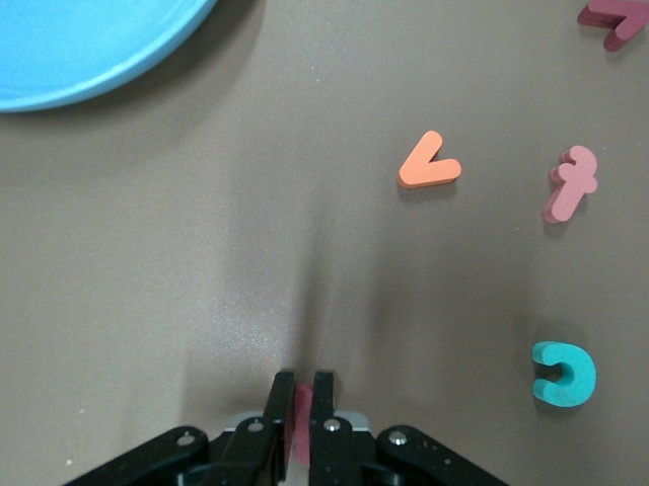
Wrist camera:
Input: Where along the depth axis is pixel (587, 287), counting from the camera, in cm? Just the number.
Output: 16
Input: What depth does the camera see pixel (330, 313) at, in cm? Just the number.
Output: 16
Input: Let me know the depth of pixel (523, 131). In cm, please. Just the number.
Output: 17
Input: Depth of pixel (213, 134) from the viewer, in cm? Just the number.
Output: 17
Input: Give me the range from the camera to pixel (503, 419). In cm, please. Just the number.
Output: 16
